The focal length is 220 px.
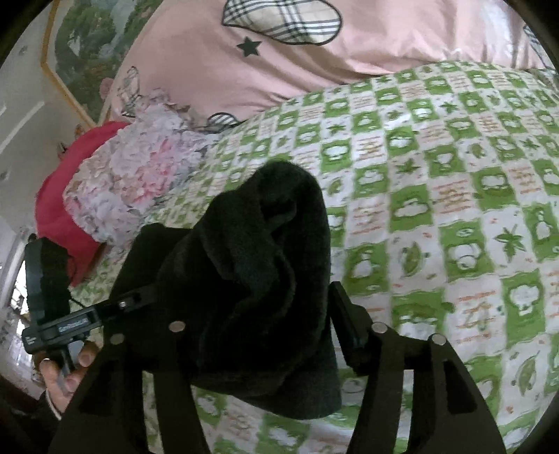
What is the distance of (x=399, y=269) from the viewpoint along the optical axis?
0.439 ft

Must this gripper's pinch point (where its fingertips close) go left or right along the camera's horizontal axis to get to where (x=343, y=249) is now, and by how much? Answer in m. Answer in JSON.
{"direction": "right", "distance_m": 0.055}

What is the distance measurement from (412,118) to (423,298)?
21.3 centimetres

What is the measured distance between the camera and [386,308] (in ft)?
0.404

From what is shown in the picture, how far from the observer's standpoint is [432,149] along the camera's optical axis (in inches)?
6.52

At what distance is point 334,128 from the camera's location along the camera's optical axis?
0.257 m

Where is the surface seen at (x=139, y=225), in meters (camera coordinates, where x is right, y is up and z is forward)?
(-0.347, 0.014, 0.464)

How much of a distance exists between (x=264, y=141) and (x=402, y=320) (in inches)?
12.14

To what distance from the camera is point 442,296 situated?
0.334 ft

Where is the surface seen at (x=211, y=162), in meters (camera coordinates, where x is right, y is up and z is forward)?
(-0.135, 0.139, 0.412)

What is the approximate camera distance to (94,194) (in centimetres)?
41.2

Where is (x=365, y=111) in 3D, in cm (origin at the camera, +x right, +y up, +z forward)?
(12.0, 16.1, 24.3)

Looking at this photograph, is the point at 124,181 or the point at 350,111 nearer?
the point at 350,111

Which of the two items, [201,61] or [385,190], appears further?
[201,61]

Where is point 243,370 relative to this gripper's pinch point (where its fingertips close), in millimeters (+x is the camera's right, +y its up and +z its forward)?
(-17, -29, -44)

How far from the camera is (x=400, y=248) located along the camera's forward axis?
14.2cm

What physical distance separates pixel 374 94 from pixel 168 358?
35.7 centimetres

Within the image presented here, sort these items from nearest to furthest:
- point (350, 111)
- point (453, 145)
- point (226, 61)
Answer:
point (453, 145) → point (350, 111) → point (226, 61)

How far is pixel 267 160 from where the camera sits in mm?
297

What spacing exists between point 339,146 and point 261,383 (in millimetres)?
250

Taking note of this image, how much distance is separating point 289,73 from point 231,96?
13.5 centimetres

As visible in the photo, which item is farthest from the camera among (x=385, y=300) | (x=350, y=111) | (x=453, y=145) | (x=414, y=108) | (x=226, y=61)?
(x=226, y=61)

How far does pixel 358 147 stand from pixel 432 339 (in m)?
0.219

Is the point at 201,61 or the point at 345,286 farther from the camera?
the point at 201,61

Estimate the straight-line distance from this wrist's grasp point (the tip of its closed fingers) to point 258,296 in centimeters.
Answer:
3.7

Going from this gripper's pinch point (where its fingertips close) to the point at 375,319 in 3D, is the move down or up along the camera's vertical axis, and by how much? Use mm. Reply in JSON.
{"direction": "down", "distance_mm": 22}

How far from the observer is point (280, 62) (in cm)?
28.7
